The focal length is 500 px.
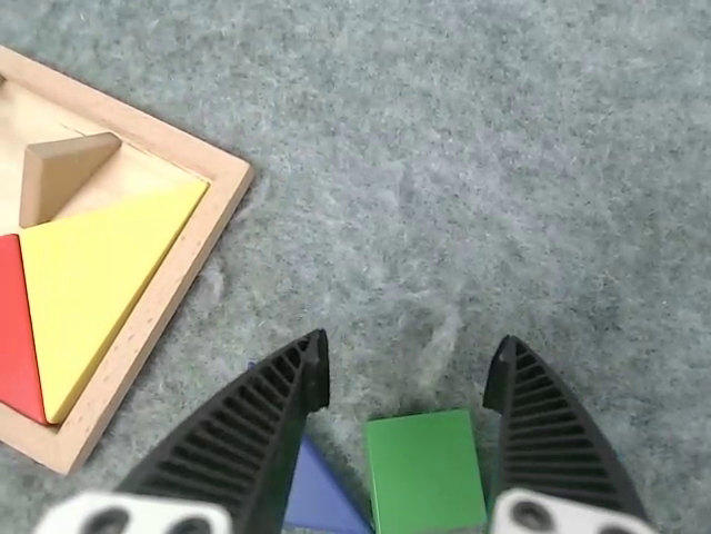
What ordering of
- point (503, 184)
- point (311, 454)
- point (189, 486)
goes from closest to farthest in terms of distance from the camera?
1. point (189, 486)
2. point (311, 454)
3. point (503, 184)

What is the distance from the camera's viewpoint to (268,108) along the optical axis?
0.703 ft

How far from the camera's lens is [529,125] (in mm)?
211

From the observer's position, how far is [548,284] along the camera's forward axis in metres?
0.194

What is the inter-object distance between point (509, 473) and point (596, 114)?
0.572 ft

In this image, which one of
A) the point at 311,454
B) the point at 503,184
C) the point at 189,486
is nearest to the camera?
the point at 189,486

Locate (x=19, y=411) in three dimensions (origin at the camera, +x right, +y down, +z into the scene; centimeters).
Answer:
(-11.8, 5.3, 18.0)

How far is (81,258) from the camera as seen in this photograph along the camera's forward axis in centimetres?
19.1

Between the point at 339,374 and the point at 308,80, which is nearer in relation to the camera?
the point at 339,374

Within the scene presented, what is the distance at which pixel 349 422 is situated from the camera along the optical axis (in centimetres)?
18.3

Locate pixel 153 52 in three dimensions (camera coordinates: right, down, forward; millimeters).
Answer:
(-86, -91, 222)

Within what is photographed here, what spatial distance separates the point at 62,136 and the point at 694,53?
27.2 centimetres

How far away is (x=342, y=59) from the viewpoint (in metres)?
0.219

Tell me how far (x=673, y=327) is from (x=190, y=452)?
7.11 inches

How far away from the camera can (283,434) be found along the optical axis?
9.7 cm

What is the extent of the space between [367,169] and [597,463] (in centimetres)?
14.3

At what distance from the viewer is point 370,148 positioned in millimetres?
209

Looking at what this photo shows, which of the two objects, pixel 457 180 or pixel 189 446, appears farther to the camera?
pixel 457 180

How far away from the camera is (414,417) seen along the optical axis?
0.175 metres

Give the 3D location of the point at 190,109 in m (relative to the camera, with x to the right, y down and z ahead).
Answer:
(-0.068, -0.064, 0.215)

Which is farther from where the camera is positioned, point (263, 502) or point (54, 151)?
point (54, 151)

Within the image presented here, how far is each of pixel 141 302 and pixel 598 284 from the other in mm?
173

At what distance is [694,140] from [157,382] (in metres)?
0.234
